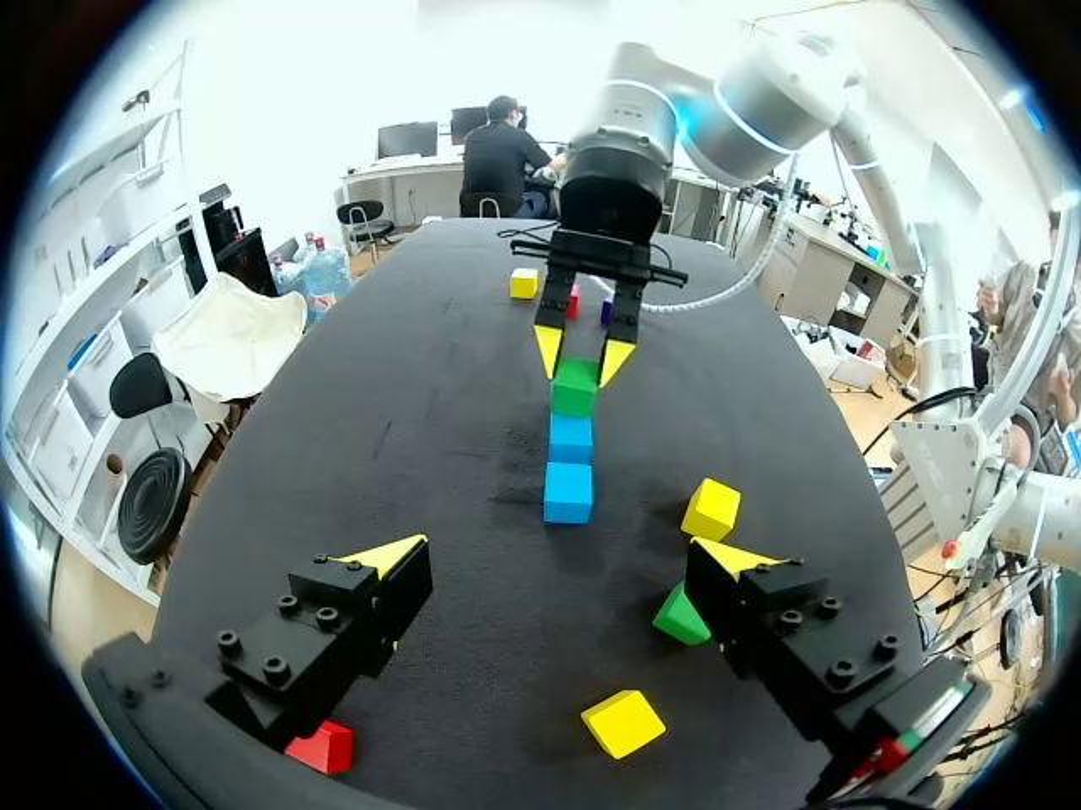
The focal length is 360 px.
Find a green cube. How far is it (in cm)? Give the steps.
Location: (576, 375)
Edge pixels: (572, 416), (577, 360)
Size in the image = sqrt((577 - 572)^2 + (416 - 360)^2) = 56 px
True size: about 4.0 cm
Distance from the camera = focal length * true size / size in the image = 360 * 4.0 / 56 = 25.7 cm
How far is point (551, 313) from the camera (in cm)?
24.8
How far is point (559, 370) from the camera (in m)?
0.25
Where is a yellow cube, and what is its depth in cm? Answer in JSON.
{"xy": [715, 505], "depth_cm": 21.8}
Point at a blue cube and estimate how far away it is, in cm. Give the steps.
Location: (568, 481)
Edge pixels: (568, 464), (568, 522)
Size in the image = 522 - 464 = 58 px
True size: about 3.8 cm
Distance from the camera = focal length * true size / size in the image = 360 * 3.8 / 58 = 23.6 cm
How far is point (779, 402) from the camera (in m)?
0.34
